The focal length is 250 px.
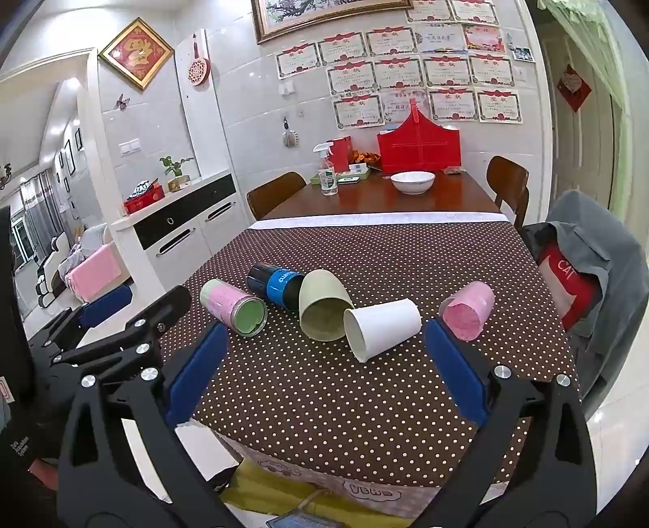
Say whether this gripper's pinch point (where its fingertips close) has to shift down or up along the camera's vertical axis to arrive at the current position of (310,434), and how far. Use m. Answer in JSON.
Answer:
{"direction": "down", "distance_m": 0.170}

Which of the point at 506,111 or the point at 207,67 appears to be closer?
the point at 506,111

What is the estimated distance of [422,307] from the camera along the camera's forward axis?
0.372 meters

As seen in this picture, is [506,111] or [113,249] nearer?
[506,111]

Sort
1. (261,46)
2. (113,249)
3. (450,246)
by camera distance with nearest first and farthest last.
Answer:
1. (450,246)
2. (261,46)
3. (113,249)

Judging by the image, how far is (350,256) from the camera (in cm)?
55.8

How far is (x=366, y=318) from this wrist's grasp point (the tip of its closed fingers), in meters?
0.173

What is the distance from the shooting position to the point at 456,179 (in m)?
0.937

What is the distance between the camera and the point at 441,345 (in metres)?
0.093

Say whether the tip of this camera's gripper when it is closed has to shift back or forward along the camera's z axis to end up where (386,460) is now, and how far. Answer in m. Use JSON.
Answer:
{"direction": "forward", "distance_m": 0.051}

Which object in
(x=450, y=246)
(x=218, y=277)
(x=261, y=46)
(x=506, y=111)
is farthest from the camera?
(x=261, y=46)

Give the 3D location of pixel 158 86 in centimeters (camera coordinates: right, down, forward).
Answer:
(-124.4, -121.6, 124.4)

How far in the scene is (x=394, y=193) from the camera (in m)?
0.894

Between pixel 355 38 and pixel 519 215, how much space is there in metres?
1.238

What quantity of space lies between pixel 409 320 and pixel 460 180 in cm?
85.5

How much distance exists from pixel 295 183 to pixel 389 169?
498 millimetres

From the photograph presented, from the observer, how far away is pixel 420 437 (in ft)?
0.637

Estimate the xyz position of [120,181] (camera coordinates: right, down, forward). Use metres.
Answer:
(-1.272, -0.427, 1.120)

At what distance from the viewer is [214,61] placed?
128.9cm

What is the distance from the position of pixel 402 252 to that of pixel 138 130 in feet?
5.807

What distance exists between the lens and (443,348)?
0.295 feet

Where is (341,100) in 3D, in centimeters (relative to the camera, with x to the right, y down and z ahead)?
(9.2, -86.0, 125.5)

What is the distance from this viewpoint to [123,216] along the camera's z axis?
1.133 m

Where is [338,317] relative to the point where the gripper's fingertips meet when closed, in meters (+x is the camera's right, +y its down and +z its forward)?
(0.018, 0.067, 0.248)

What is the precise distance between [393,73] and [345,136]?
19.05 inches

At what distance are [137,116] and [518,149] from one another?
241.6cm

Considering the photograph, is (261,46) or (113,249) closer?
(261,46)
